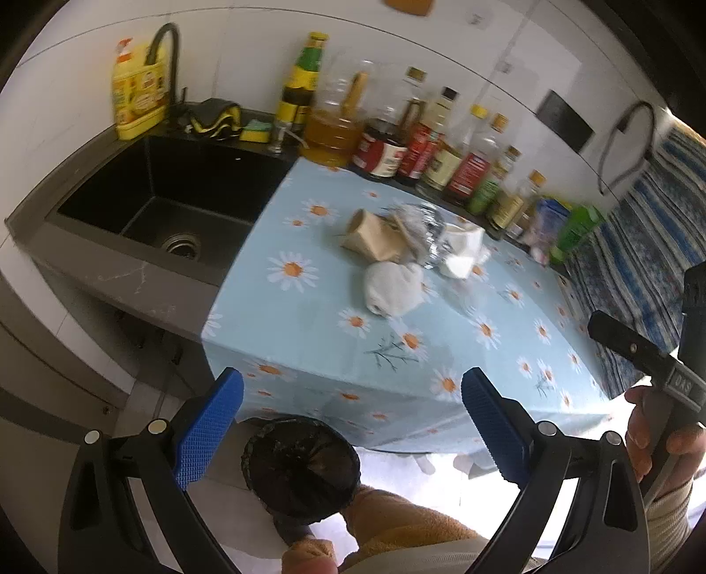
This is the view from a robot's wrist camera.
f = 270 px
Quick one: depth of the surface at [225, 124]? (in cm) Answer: Around 44.8 cm
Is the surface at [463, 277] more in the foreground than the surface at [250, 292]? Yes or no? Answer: No
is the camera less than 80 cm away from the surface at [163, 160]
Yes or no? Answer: Yes
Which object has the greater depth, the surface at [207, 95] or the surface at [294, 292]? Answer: The surface at [207, 95]
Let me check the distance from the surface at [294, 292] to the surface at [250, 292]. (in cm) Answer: Around 5.3 cm
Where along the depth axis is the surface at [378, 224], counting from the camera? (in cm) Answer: Around 35.8 cm
